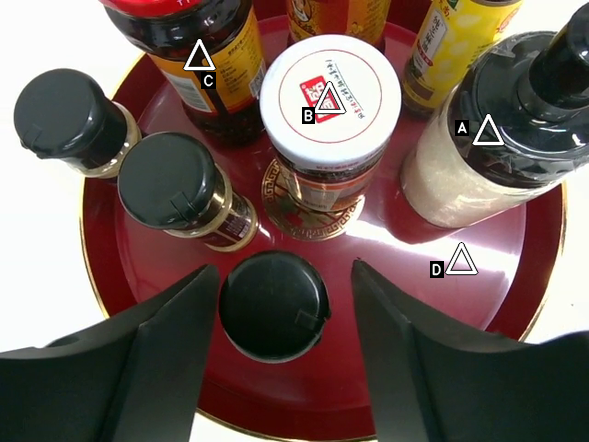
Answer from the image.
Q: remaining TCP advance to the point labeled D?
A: It's 5.1 centimeters.
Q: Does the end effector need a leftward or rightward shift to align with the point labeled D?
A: right
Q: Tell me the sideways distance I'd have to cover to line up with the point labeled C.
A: Estimate: 3.8 centimeters to the left.
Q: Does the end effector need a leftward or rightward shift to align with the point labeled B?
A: Right.
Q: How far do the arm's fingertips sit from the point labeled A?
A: 9.5 centimeters from the fingertips.
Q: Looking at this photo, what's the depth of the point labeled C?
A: Its depth is about 16.0 centimeters.
